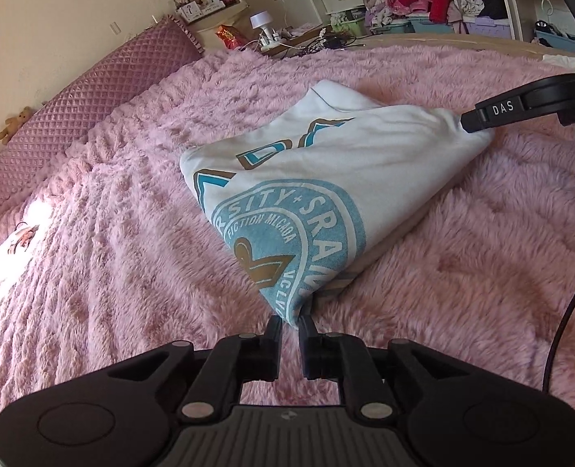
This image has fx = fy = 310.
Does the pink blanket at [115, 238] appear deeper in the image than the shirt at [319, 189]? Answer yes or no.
yes
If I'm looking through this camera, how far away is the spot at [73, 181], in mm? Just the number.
1223
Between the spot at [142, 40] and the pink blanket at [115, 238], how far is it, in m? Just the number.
1.744
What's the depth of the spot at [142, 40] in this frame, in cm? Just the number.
149.4
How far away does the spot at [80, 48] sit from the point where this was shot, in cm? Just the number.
145.7
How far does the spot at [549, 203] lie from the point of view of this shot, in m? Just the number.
0.159
